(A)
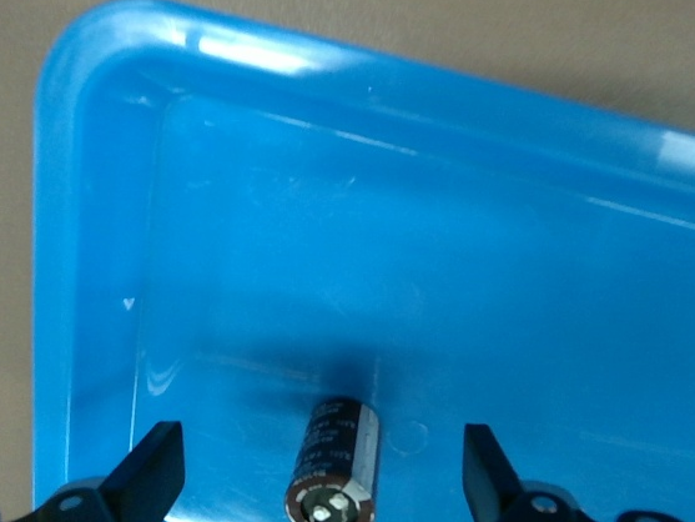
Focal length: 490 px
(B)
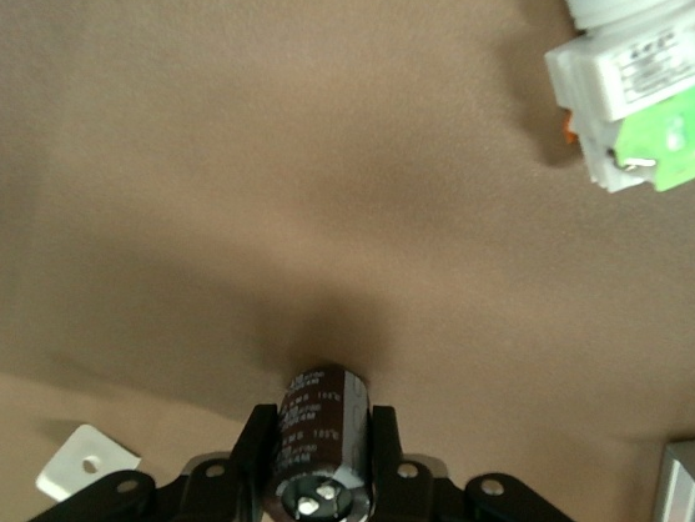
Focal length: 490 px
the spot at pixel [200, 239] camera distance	140 millimetres
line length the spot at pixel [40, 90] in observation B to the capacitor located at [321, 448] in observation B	117 millimetres
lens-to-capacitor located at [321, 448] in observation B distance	127 millimetres
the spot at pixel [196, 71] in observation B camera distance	122 millimetres
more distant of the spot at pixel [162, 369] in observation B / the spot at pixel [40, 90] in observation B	The spot at pixel [162, 369] in observation B
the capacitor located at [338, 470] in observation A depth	153 millimetres
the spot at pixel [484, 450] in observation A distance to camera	131 millimetres
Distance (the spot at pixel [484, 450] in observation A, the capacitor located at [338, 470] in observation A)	49 millimetres
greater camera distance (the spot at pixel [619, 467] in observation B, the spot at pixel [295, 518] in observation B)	The spot at pixel [619, 467] in observation B
